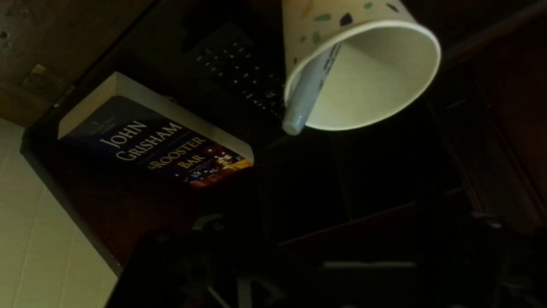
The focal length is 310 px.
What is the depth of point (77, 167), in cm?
37.6
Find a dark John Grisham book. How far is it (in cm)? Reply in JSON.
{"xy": [145, 145], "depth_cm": 34.7}
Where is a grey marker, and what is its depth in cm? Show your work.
Pixel: (311, 90)
Opposite edges: (297, 81), (320, 91)
Span in the image = sqrt((320 - 297)^2 + (91 - 81)^2) = 25 px
Actual span ≈ 1.5 cm
Depth = focal length * actual span / span in the image = 310 * 1.5 / 25 = 18.6 cm
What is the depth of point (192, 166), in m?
0.398
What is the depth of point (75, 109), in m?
0.321
